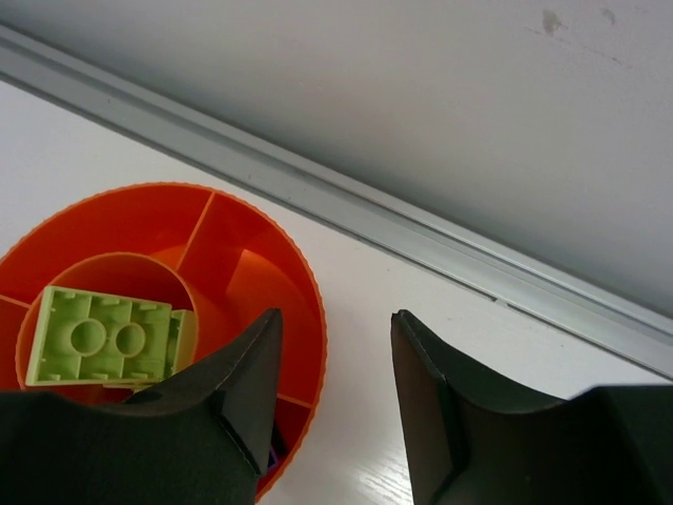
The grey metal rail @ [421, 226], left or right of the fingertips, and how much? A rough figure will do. Right 61 mm
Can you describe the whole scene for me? A round orange container with divided compartments sits on a white surface, with a light green toy block in its central section. Dark gripper fingers reach in from the bottom of the view. A grey rail runs diagonally along the edge of the surface, next to a plain pale panel with a few marks on it.
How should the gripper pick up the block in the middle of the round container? Pinch its sides and lift straight up.
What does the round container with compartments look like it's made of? It seems to be made of plastic.
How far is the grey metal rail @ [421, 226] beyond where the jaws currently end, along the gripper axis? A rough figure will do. 136 mm
